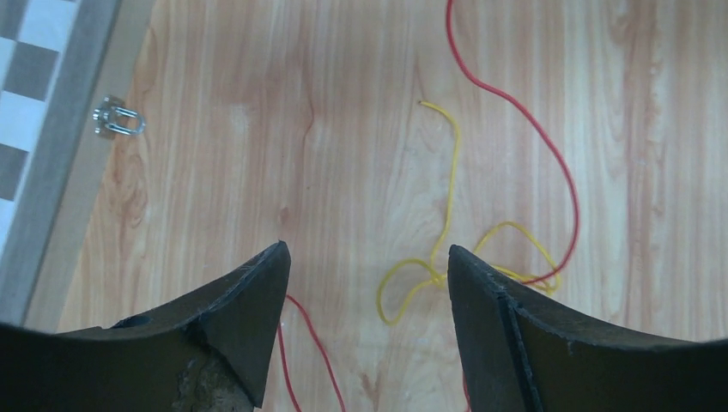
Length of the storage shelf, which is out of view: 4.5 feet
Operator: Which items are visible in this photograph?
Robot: Red and yellow cables, a small metal fitting, a grey-edged object with a checkered pattern, a wood-grain surface and two dark gripper fingers are visible.
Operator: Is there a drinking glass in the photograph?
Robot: No, there is not.
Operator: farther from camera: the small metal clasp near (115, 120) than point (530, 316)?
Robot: yes
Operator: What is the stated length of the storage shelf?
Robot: 4.5 feet
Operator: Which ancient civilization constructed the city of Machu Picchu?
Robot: The Inca civilization constructed Machu Picchu in the fifteenth century.
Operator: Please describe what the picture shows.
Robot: The picture shows two dark gripper fingers above a wood-grain surface on which red and yellow cables lie, with part of a checkered object at the left edge.
